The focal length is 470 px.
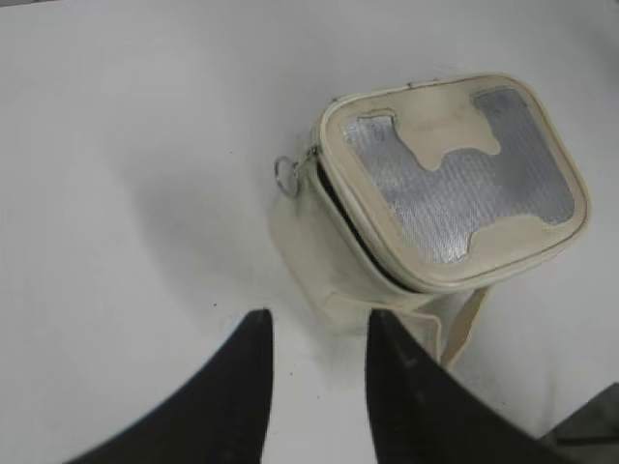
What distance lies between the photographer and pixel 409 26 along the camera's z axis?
1.912ft

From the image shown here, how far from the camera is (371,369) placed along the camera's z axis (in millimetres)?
110

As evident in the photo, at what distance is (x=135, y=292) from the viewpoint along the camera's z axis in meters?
0.375

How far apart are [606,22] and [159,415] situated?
2.672 feet

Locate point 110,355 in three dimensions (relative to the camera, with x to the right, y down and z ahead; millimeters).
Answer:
(-146, 102, 352)

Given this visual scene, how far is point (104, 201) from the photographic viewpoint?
1.316 ft

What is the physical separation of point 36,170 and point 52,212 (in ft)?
0.136

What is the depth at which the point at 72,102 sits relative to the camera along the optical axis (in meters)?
0.433

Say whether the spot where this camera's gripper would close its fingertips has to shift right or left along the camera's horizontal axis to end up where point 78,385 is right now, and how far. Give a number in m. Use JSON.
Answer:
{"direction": "left", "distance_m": 0.166}

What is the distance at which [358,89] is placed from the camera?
1.710 feet

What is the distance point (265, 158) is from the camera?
0.456m

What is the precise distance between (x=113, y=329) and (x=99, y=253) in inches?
2.45

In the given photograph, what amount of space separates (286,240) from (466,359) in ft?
0.622

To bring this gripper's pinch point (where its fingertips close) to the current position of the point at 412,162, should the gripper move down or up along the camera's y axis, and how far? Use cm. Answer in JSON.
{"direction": "up", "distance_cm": 7.0}

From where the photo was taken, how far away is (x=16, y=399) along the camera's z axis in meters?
0.326

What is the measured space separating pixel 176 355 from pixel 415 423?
1.055 feet

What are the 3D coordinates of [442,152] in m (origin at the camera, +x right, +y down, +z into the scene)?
(0.089, -0.043, 0.319)

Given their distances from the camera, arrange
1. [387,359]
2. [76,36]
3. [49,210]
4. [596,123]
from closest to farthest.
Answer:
[387,359] → [49,210] → [76,36] → [596,123]

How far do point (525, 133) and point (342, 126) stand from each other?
0.136m

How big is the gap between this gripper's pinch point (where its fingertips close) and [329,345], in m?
0.284

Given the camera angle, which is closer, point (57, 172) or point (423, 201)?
point (423, 201)

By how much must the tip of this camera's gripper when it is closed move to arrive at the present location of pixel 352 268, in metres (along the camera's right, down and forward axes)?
(0.025, -0.002, 0.184)

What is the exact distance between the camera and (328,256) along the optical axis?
0.329 metres

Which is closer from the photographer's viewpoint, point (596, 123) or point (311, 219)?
point (311, 219)

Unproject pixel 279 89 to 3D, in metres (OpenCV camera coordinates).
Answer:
(-0.032, -0.132, 0.495)

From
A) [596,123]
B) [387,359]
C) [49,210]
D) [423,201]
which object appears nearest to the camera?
[387,359]
